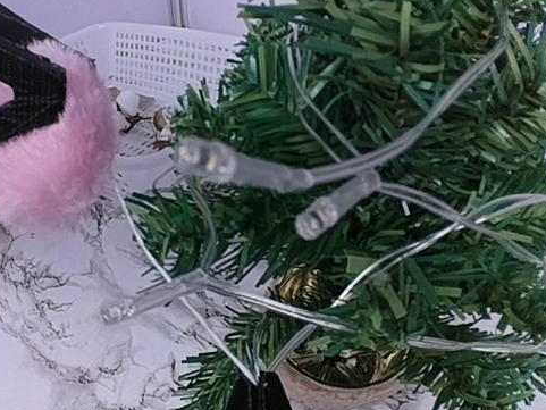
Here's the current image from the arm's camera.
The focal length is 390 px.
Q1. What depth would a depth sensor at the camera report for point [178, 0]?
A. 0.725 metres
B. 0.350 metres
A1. A

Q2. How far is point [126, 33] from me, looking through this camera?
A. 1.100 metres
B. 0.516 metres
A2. B

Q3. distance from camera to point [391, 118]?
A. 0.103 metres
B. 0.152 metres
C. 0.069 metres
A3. A

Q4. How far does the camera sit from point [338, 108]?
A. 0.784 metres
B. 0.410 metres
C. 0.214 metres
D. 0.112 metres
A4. D

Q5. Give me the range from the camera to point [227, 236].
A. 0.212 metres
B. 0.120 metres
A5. B

